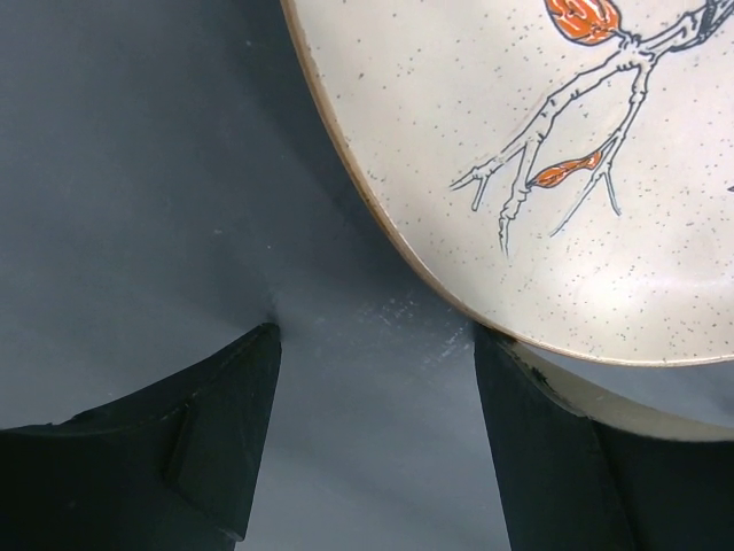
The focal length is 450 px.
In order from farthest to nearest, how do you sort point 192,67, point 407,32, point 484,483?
point 484,483 → point 192,67 → point 407,32

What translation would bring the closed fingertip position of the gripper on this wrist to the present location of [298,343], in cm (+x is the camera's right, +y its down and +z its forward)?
(-2.6, 0.4, 0.5)

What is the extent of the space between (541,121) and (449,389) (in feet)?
0.327

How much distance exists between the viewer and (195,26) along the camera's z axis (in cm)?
10.7

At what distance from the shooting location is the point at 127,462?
6.1 centimetres

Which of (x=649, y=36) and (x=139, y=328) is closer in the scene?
(x=649, y=36)

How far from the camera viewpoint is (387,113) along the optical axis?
95 millimetres

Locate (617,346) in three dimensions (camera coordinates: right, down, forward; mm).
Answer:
(67, 19, 122)

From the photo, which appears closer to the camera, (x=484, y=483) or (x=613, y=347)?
(x=613, y=347)

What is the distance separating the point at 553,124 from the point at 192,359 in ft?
0.446

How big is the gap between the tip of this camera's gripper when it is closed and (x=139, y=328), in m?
0.081

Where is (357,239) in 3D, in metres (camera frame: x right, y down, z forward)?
(-0.005, -0.011, 0.134)

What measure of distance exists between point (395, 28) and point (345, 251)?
0.064 metres

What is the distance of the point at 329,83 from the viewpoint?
91mm

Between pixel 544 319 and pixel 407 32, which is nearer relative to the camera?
pixel 407 32

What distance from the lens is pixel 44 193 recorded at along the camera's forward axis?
128 mm

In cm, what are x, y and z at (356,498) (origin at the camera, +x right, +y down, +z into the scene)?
(-0.7, 9.8, 19.7)

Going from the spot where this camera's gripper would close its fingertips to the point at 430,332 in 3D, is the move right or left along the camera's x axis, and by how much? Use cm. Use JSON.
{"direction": "right", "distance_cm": 1.8}

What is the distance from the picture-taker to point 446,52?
0.094 meters

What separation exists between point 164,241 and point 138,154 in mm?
27

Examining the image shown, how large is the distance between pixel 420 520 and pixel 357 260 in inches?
5.38

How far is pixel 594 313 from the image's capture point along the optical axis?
0.118 metres

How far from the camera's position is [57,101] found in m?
0.116

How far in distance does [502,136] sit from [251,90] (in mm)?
64

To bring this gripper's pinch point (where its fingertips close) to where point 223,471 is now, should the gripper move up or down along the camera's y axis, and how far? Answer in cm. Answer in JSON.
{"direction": "down", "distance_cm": 2.3}

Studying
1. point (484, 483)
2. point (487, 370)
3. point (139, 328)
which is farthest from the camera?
point (484, 483)

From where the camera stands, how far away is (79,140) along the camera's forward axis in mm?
121
